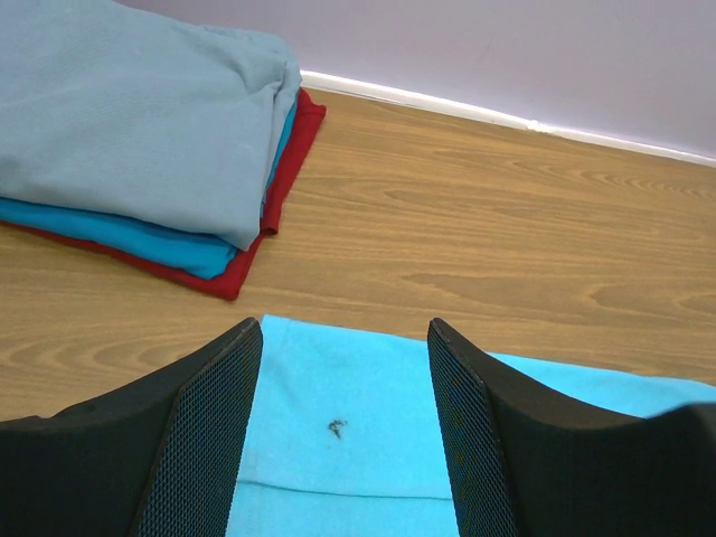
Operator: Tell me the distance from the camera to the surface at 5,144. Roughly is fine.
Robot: 267 millimetres
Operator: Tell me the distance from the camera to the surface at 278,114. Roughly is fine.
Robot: 372 millimetres
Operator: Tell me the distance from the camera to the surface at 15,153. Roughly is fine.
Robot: 266 millimetres
